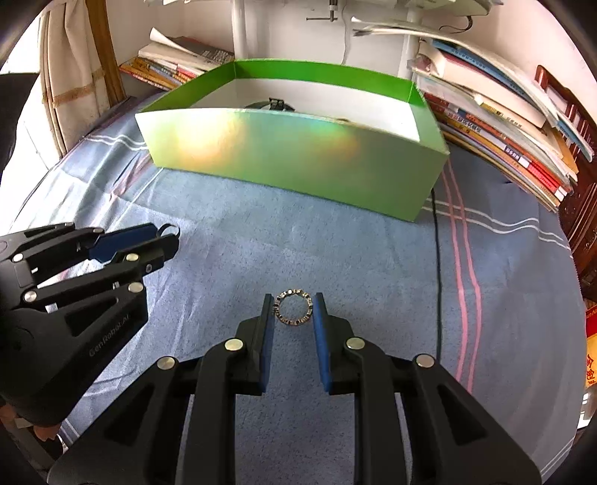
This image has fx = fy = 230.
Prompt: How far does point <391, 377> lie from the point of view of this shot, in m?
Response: 0.058

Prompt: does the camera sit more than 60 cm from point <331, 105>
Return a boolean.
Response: False

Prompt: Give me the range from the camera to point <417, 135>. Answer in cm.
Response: 19.6

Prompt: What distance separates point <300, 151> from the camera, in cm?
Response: 15.6

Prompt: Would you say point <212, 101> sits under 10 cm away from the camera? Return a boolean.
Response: False

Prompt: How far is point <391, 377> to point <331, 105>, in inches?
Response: 13.3

